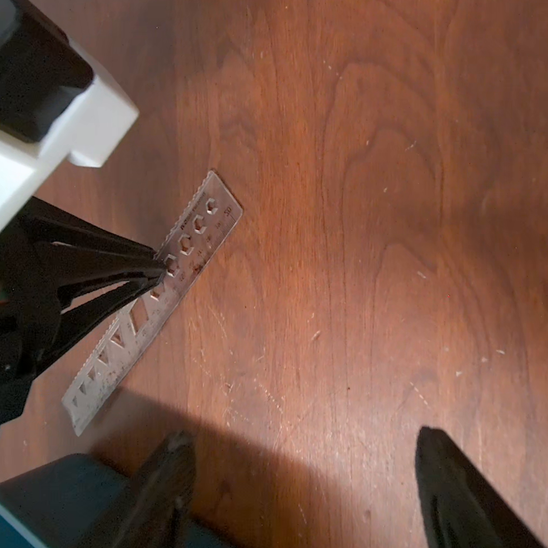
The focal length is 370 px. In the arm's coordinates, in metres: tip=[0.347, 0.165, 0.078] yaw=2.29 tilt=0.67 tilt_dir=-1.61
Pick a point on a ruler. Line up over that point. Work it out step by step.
Ruler: pixel (212, 213)
Spot straight below the gripper: (395, 372)
Error right in the picture ≈ -0.101 m
Error up in the picture ≈ 0.063 m
Picture right, in the arm's axes = (cos(yaw), sin(yaw)) = (cos(2.29), sin(2.29)) = (-0.659, 0.752)
Picture up, in the arm's axes = (-sin(yaw), cos(yaw)) = (-0.752, -0.659)
Move = error right · picture right + error up · picture up = -0.101 · (-0.659, 0.752) + 0.063 · (-0.752, -0.659) = (0.019, -0.117) m
Goal = tip + move = (0.347, 0.165) + (0.019, -0.117) = (0.366, 0.048) m
Distance to move = √(0.019² + (-0.117)²) = 0.119 m
Lined up already (within 0.02 m)? 0.119 ≥ 0.02, so no
